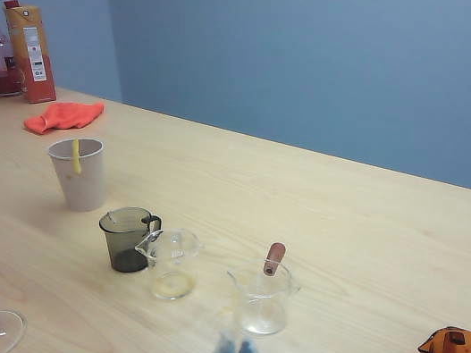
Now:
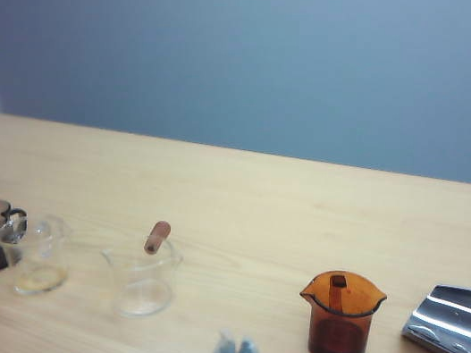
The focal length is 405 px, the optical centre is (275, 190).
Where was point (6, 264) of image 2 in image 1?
[145, 267]
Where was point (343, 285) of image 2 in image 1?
[461, 343]
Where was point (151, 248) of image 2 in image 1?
[269, 271]
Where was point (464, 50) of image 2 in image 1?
out of view
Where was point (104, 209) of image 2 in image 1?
[221, 216]
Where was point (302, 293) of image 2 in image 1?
[420, 349]
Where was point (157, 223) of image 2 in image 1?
[273, 244]
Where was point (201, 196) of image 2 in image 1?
[308, 210]
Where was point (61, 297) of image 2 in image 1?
[190, 305]
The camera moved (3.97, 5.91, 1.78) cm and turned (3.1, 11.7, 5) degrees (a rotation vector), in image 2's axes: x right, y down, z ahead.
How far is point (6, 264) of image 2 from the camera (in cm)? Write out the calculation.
Same point in image 1: (145, 267)
Lens distortion: small
With the camera's turn undone = (145, 267) rotated by (-3.1, -11.7, -5) degrees = (53, 314)
Shift in y = 314 - 264 = 50 px
Pixels from centre = 314 - 190 = 124 px
Depth = (focal length × move down - pixels from centre × move ahead) / shift = (405 × 5.91 - 124 × 1.78) / 50 = (2393.55 - 220.72) / 50 = 2172.83 / 50 = 43.5 cm
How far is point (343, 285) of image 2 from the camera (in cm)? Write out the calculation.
Same point in image 1: (461, 343)
Lens distortion: small
With the camera's turn undone = (461, 343) rotated by (-3.1, -11.7, -5) degrees = (384, 344)
Shift in y = 344 - 285 = 59 px
Pixels from centre = 344 - 190 = 154 px
Depth = (focal length × move down - pixels from centre × move ahead) / shift = (405 × 5.91 - 154 × 1.78) / 59 = (2393.55 - 274.12) / 59 = 2119.43 / 59 = 35.9 cm
